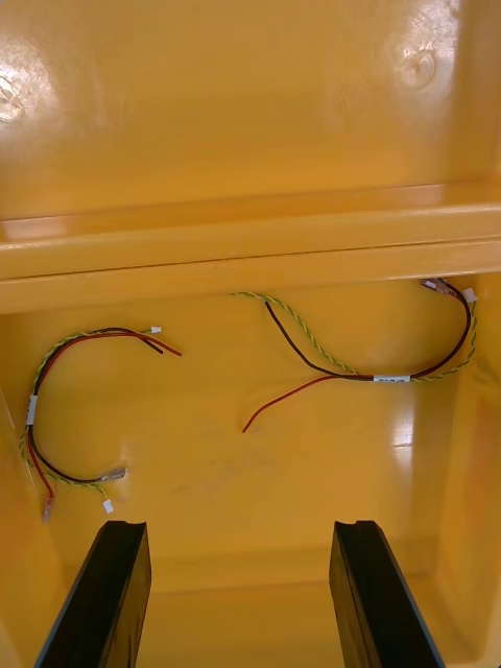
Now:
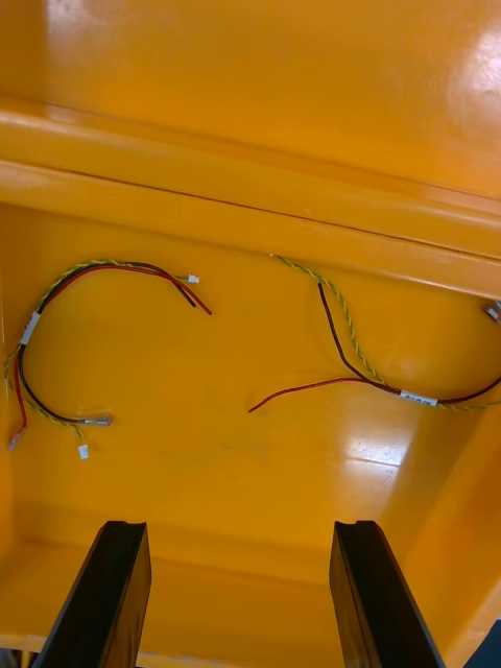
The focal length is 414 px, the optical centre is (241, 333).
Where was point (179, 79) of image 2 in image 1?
[92, 171]
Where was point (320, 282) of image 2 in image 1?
[267, 301]
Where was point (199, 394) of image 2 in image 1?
[194, 427]
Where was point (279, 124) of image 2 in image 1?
[186, 181]
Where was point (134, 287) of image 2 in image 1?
[108, 350]
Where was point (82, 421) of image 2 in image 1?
[100, 478]
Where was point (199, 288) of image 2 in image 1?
[164, 335]
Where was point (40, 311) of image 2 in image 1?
[35, 392]
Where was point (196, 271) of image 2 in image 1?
[157, 322]
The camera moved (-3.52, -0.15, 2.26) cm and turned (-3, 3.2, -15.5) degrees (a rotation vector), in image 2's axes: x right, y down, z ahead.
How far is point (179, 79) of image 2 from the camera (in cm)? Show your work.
In image 1: (92, 171)
Lens distortion: small
With the camera's turn undone = (92, 171) rotated by (3, -3.2, 15.5) degrees = (116, 103)
Shift in x = 116 - 179 = -63 px
Pixels from centre = 116 - 241 = -125 px
Depth = (focal length × move right - pixels from centre × move ahead) / shift = (414 × (-3.52) - (-125) × 2.26) / (-63) = (-1457.28 - (-282.5)) / (-63) = -1174.78 / (-63) = 18.6 cm
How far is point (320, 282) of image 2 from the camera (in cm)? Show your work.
In image 1: (267, 301)
Lens distortion: small
With the camera's turn undone = (267, 301) rotated by (3, -3.2, 15.5) degrees = (255, 284)
Shift in x = 255 - 320 = -65 px
Pixels from centre = 255 - 241 = 14 px
Depth = (focal length × move right - pixels from centre × move ahead) / shift = (414 × (-3.52) - 14 × 2.26) / (-65) = (-1457.28 - 31.64) / (-65) = -1488.92 / (-65) = 22.9 cm
